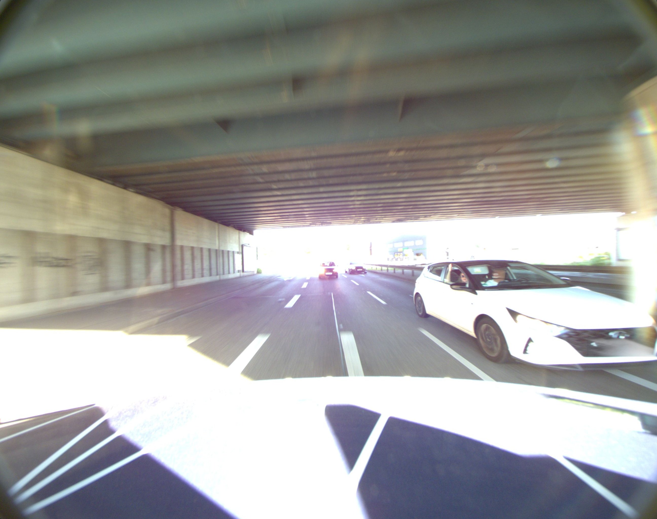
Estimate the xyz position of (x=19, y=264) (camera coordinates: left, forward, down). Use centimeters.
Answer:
(846, 628, 7)

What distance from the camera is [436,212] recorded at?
59.2ft

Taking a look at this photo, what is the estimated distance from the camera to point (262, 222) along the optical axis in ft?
66.4

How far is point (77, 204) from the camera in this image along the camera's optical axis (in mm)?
7815

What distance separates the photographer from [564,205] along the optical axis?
55.0 feet

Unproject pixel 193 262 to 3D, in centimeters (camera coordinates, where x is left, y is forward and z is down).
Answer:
(851, 1438, 4)

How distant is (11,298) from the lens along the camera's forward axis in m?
6.10

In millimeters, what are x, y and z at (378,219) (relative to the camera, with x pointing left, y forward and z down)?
(-4320, 20465, -3816)

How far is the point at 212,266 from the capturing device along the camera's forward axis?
16757 millimetres

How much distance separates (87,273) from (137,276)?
2.11 m

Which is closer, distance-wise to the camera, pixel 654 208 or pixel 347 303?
pixel 654 208

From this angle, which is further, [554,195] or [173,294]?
[554,195]

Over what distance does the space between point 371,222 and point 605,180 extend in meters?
14.6

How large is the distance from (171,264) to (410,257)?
57745mm

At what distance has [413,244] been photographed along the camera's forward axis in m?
65.3

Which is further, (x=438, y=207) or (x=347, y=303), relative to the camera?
(x=438, y=207)

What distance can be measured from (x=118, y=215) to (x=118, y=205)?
15.9 inches

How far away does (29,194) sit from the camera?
6.54 meters

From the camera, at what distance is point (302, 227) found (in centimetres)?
2433

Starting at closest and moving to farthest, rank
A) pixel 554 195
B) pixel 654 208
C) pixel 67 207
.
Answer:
pixel 654 208 < pixel 67 207 < pixel 554 195

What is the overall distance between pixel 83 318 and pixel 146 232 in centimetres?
500

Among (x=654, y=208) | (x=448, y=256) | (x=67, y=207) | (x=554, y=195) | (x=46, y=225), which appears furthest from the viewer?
(x=448, y=256)

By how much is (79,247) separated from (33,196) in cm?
185
